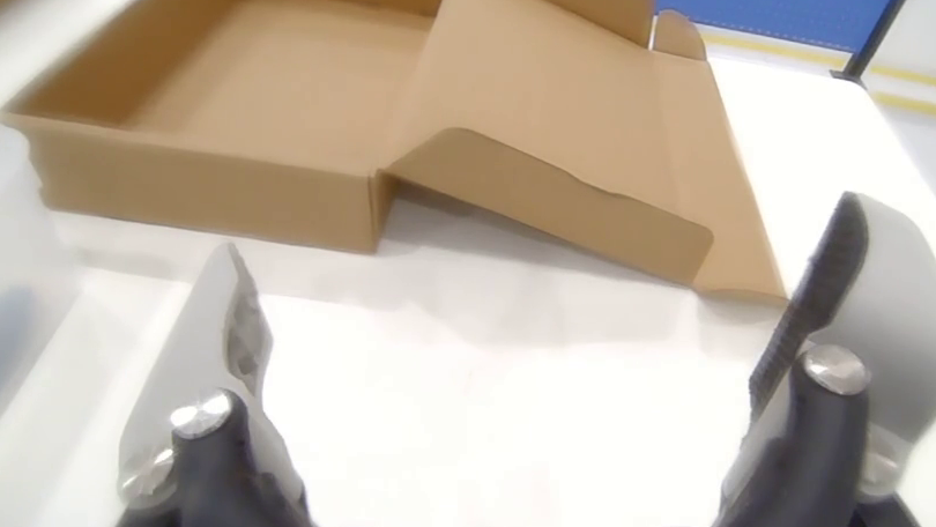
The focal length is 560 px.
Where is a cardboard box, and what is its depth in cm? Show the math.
Location: (286, 75)
Opposite edges: (87, 45), (726, 120)
Size in pixels = √((726 - 87)² + (120 - 45)²) = 643 px
Physical size ≈ 49.1 cm
Depth = focal length × physical size / size in pixels = 560 × 49.1 / 643 = 42.8 cm
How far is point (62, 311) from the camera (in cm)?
28.5
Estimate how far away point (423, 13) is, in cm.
55.5
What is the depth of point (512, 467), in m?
0.268
